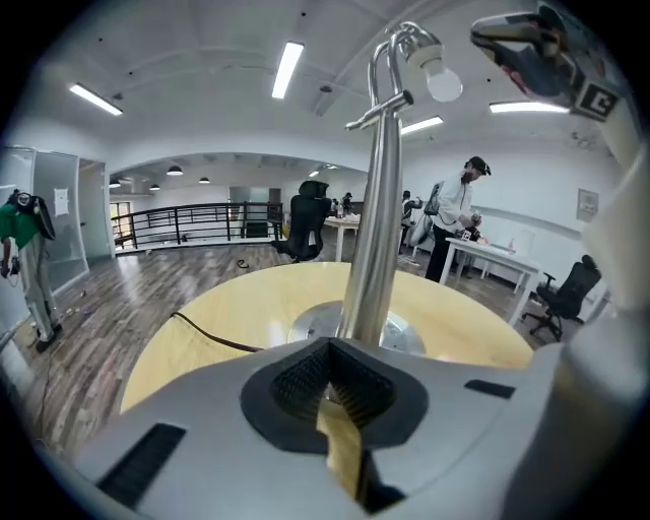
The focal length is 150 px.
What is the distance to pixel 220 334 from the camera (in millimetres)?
176

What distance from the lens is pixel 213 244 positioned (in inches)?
123.78

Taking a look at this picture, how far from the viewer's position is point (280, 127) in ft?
9.373

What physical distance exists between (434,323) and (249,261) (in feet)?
8.627

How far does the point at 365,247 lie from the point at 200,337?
23.5 cm

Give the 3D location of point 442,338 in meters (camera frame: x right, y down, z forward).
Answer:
(0.180, 0.124, 0.194)

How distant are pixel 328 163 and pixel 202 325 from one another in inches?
170.47

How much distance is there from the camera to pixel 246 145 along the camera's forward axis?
2.735m

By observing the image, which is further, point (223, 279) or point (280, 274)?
point (223, 279)

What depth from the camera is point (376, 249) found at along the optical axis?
11.5cm

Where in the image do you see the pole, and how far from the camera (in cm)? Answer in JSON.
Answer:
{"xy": [371, 235], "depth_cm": 11.4}

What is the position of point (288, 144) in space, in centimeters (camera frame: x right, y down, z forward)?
(-91.7, -275.0, 308.9)

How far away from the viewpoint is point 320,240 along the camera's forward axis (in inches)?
72.01

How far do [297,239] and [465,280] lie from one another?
3.124 m

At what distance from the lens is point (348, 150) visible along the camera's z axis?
3693 millimetres

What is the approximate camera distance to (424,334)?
8.09 inches

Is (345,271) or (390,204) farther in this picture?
(345,271)

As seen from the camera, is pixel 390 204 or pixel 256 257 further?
pixel 256 257
